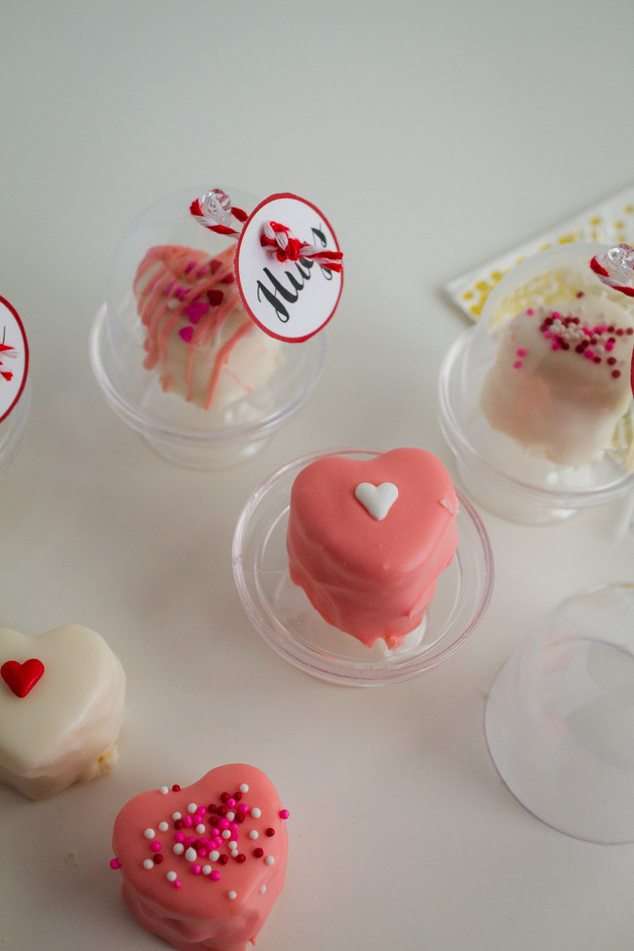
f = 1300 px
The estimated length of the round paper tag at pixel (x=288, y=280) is 49 mm.
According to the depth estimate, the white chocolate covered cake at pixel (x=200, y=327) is 441 mm from the camera.
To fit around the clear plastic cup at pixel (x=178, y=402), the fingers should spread 81 mm.
